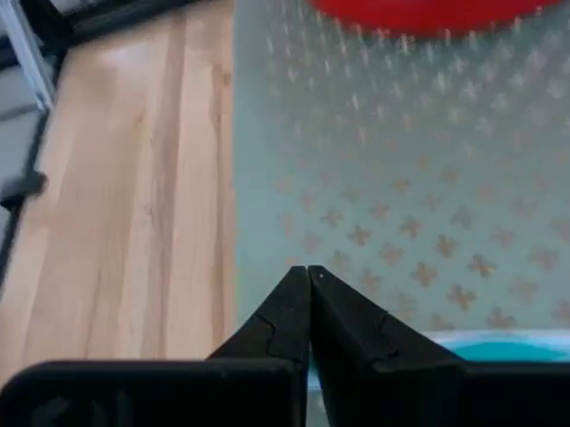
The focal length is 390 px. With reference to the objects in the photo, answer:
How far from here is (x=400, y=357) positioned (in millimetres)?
59

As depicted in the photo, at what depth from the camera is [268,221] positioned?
13.1cm

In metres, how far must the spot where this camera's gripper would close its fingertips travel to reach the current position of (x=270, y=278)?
0.016

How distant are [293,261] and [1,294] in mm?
362

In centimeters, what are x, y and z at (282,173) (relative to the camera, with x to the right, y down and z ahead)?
(-0.1, -1.4, 14.0)

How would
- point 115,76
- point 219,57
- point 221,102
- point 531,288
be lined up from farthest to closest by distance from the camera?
point 115,76, point 219,57, point 221,102, point 531,288

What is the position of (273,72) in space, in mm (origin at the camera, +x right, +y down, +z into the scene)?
(-5, -61, 167)

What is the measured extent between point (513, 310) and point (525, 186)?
38mm

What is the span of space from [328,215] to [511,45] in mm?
93

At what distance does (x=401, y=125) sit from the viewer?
0.138 meters

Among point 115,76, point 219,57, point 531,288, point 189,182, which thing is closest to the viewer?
point 531,288

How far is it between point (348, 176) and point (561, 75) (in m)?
0.078

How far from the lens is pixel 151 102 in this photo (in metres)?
0.419

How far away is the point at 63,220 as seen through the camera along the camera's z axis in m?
0.374

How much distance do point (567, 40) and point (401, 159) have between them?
7.2 cm

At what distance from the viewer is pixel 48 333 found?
317mm

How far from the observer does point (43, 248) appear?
1.193ft

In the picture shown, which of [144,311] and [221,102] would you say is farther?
[221,102]

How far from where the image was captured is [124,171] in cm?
38.2

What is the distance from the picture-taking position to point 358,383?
2.48 inches

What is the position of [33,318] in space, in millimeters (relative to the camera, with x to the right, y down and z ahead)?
(-225, 94, 329)

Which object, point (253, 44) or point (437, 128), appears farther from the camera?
point (253, 44)

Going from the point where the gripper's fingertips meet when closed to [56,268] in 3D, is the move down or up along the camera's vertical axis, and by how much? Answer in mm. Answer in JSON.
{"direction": "down", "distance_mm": 33}

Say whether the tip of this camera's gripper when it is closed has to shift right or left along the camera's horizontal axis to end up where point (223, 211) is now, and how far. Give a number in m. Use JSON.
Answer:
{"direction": "left", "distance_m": 0.058}

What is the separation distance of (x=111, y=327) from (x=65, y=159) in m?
0.216

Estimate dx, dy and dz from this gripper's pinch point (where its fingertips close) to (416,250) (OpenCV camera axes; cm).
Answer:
(3.3, -0.8, 0.4)
